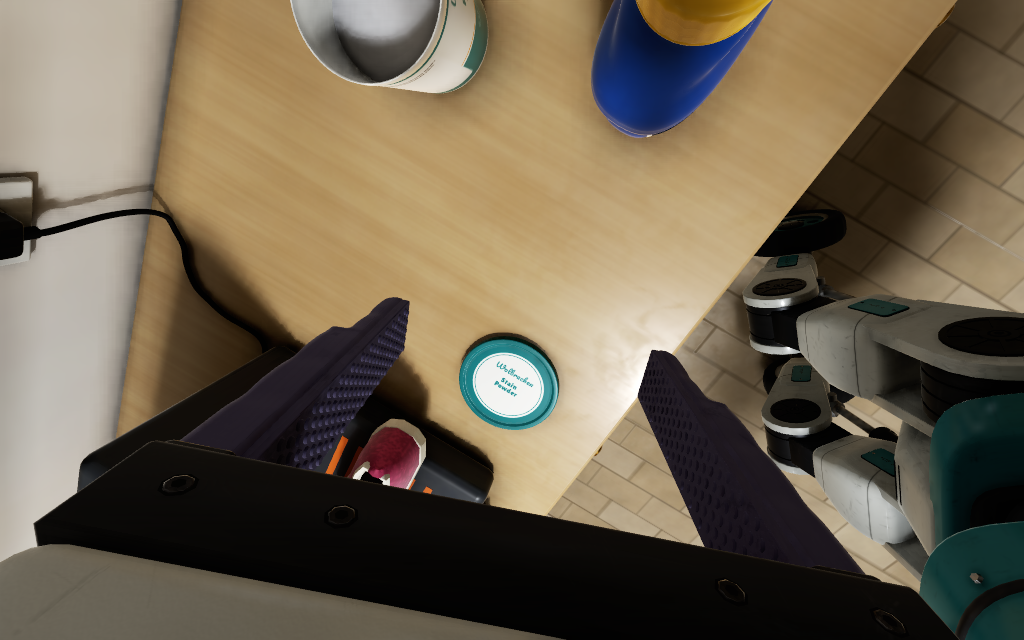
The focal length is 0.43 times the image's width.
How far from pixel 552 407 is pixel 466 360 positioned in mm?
105

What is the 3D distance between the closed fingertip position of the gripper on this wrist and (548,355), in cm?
27.7

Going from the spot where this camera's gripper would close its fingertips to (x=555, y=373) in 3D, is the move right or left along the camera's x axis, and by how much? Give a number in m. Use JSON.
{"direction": "right", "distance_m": 0.039}

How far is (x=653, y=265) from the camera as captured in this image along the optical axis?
42.6 centimetres

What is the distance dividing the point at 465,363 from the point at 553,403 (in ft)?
0.338

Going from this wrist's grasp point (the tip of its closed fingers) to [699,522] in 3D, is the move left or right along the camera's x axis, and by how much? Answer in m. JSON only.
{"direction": "right", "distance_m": 0.047}

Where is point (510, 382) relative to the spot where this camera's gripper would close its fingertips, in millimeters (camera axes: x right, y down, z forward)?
(-8, 54, 287)

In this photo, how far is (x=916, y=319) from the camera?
0.591m

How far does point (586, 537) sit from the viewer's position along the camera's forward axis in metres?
0.073

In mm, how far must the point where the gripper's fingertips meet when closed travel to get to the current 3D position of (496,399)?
308

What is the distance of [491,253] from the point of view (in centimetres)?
45.7

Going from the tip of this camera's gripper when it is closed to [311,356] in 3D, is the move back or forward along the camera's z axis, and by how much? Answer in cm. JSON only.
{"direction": "back", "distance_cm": 7.2}

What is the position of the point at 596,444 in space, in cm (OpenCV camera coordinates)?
(9.3, 13.6, 50.6)

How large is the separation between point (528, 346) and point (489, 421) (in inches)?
4.14

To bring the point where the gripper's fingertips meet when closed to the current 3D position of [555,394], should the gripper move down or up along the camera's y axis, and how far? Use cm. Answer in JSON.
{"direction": "down", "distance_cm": 6.5}

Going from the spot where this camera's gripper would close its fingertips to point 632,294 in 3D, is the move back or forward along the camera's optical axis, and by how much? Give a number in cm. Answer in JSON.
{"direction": "forward", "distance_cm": 23.2}

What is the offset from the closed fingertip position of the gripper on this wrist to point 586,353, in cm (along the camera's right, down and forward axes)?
(7.0, 2.1, 26.4)

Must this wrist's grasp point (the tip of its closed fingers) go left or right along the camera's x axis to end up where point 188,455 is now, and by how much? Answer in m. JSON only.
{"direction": "left", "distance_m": 0.058}

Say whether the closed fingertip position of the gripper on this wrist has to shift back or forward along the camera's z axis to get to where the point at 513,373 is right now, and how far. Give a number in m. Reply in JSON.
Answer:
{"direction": "forward", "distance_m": 0.282}

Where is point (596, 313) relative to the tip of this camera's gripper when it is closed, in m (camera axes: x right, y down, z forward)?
(0.077, -0.020, 0.247)
